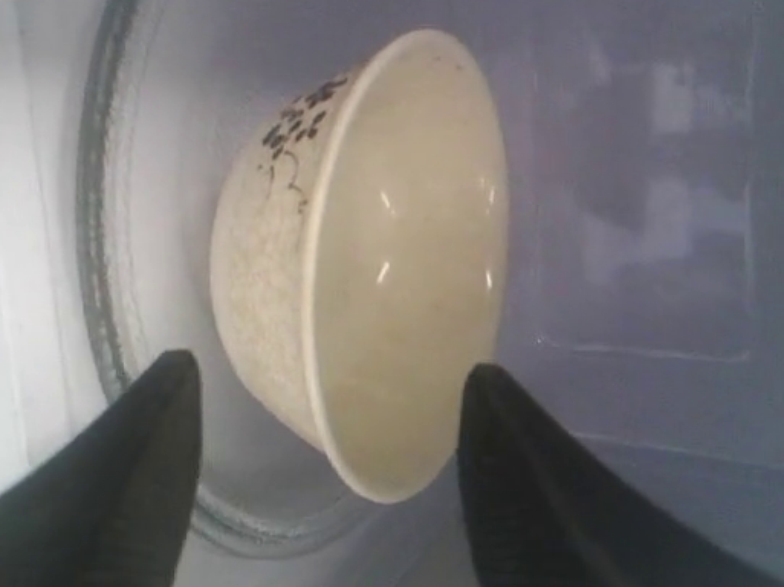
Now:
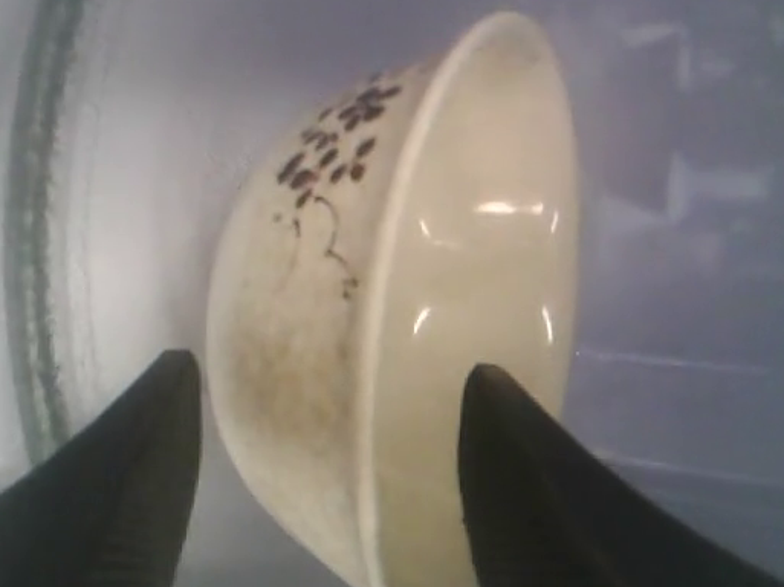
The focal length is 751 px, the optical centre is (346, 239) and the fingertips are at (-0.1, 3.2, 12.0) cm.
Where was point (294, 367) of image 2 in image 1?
[266, 264]
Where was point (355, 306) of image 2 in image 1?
[304, 217]
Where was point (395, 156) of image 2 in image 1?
[334, 119]
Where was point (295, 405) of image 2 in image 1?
[266, 290]
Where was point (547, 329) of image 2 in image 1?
[487, 282]
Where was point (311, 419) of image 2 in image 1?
[275, 298]
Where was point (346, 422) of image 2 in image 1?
[297, 297]
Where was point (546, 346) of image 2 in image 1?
[484, 295]
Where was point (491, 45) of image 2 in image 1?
[415, 51]
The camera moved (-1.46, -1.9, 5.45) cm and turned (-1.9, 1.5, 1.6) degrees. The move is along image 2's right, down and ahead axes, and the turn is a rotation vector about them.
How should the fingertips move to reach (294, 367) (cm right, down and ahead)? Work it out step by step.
Match in image 1: (266, 264)
Lens distortion: small
Corrected for the turn = (266, 264) rotated by (1.9, -1.5, -1.6) degrees = (246, 242)
Shift in y = 242 - 367 = -125 px
Pixels from centre = 242 - 239 = 3 px
Depth = (focal length * move down - pixels from centre * move ahead) / shift = (751 * (-1.9) - 3 * 5.45) / (-125) = (-1426.9 - 16.35) / (-125) = -1443.25 / (-125) = 11.5 cm
Right of the camera = (x - centre x) * depth / focal length = (294 - 346) * 11.5 / 751 = -0.8 cm
Down from the camera = (y - centre y) * depth / focal length = (367 - 239) * 11.5 / 751 = 2.0 cm
From the fingertips = (right, down, depth) - fingertips = (-0.8, 2.0, 11.5) - (-0.1, 3.2, 12.0) = (-0.7, -1.2, -0.5) cm
Between the fingers? maybe
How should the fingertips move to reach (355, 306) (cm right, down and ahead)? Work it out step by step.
Match in image 1: (304, 217)
Lens distortion: small
Corrected for the turn = (304, 217) rotated by (1.9, -1.5, -1.6) degrees = (283, 193)
Shift in y = 193 - 306 = -113 px
Pixels from centre = 193 - 239 = -46 px
Depth = (focal length * move down - pixels from centre * move ahead) / shift = (751 * (-1.9) - (-46) * 5.45) / (-113) = (-1426.9 - (-250.7)) / (-113) = -1176.2 / (-113) = 10.4 cm
Right of the camera = (x - centre x) * depth / focal length = (355 - 346) * 10.4 / 751 = 0.1 cm
Down from the camera = (y - centre y) * depth / focal length = (306 - 239) * 10.4 / 751 = 0.9 cm
From the fingertips = (right, down, depth) - fingertips = (0.1, 0.9, 10.4) - (-0.1, 3.2, 12.0) = (0.2, -2.3, -1.6) cm
Between the fingers? no
